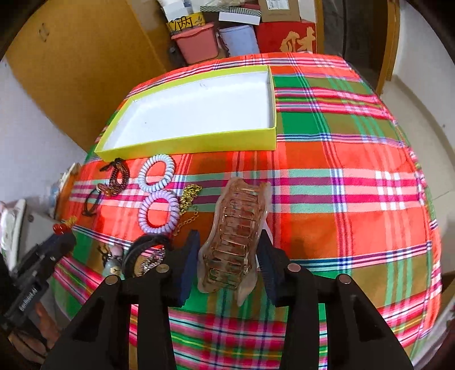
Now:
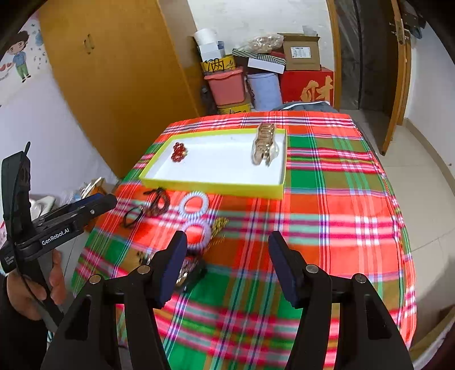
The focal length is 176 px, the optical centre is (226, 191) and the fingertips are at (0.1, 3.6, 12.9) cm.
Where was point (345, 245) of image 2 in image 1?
[367, 211]
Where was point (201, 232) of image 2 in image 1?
[167, 209]
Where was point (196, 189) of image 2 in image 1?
[158, 152]
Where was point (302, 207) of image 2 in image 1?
[303, 159]
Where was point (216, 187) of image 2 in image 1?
[183, 144]
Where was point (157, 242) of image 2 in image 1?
[118, 229]
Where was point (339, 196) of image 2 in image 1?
[350, 144]
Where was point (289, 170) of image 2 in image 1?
[280, 113]
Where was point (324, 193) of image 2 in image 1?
[330, 139]
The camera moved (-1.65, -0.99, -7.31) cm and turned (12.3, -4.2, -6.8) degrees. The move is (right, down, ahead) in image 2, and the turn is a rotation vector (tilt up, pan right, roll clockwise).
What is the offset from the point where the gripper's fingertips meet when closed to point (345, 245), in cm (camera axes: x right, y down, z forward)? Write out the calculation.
In image 1: (367, 211)
Lens distortion: too large to triangulate
Estimated depth ≈ 17.8 cm
Right of the camera ≈ 15.1 cm
Down from the camera ≈ 6.9 cm
From the fingertips = (right, down, depth) - fingertips = (15.1, 6.9, 17.8) - (0.1, 3.6, 12.9) = (15.0, 3.3, 4.9) cm
Would closing now pinch that exact spot? no
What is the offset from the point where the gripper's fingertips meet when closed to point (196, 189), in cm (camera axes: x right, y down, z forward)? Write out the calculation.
In image 1: (158, 152)
Lens distortion: too large to triangulate
Estimated depth ≈ 28.9 cm
Right of the camera = (x - centre x) × depth / focal length = (196 - 226) × 28.9 / 176 = -4.9 cm
Down from the camera = (y - centre y) × depth / focal length = (189 - 191) × 28.9 / 176 = -0.3 cm
From the fingertips = (right, down, depth) - fingertips = (-4.9, -0.3, 28.9) - (0.1, 3.6, 12.9) = (-5.0, -3.9, 16.0) cm
Would closing now pinch that exact spot? no
